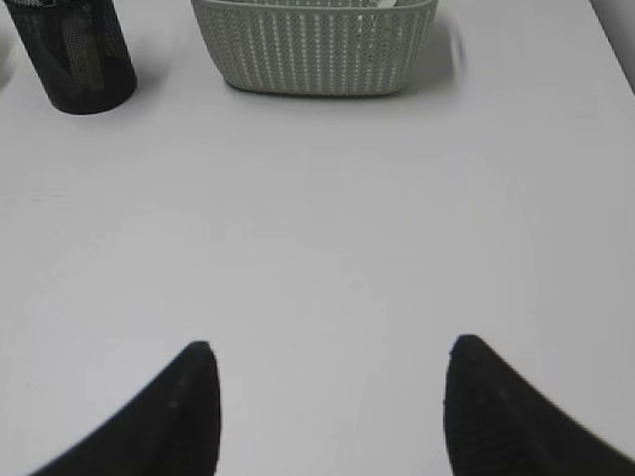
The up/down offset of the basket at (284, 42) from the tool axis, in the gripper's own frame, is 35 millimetres up.
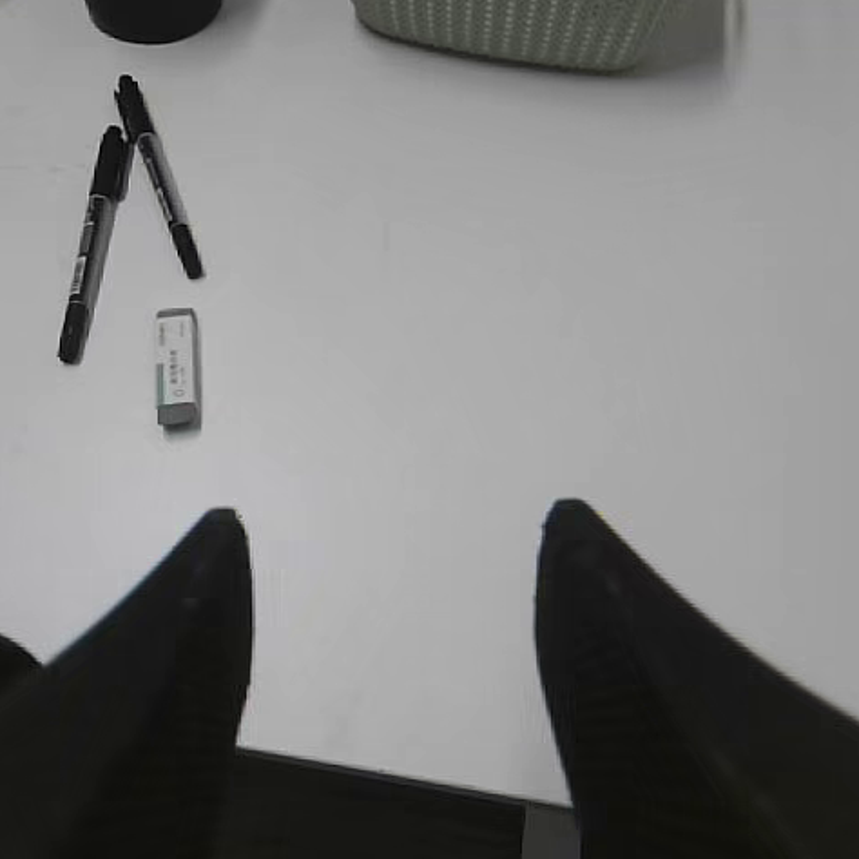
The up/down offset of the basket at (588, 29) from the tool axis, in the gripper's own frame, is 52 millimetres up.
